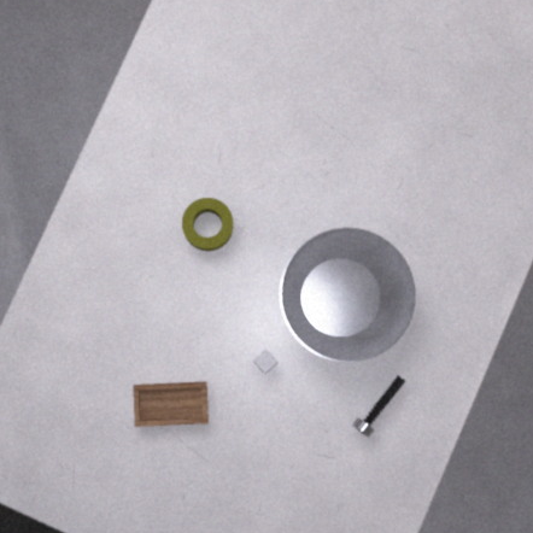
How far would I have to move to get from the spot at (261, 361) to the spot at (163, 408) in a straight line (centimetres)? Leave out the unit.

12.1

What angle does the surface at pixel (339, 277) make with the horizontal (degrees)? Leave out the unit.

0

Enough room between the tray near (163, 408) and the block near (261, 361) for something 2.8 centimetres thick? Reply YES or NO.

YES

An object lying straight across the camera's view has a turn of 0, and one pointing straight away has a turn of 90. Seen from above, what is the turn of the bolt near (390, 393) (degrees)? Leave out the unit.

52

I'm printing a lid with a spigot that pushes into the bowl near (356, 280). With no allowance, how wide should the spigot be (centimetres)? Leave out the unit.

14.1

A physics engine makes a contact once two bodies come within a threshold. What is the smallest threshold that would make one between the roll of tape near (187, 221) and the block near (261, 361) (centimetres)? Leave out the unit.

12.5

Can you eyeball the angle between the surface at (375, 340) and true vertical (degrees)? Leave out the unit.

36

